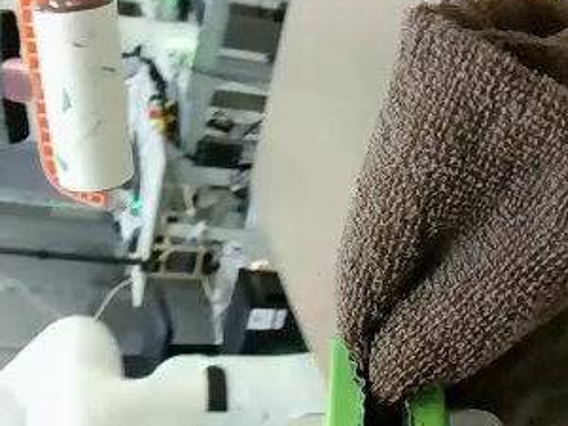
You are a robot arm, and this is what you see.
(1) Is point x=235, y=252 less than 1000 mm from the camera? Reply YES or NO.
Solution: NO
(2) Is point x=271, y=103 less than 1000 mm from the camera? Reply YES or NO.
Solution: YES
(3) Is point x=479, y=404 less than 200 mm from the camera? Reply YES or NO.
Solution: YES
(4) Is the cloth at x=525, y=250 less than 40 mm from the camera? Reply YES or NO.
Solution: NO
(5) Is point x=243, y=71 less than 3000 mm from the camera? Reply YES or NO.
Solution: YES
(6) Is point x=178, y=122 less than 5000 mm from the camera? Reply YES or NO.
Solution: YES
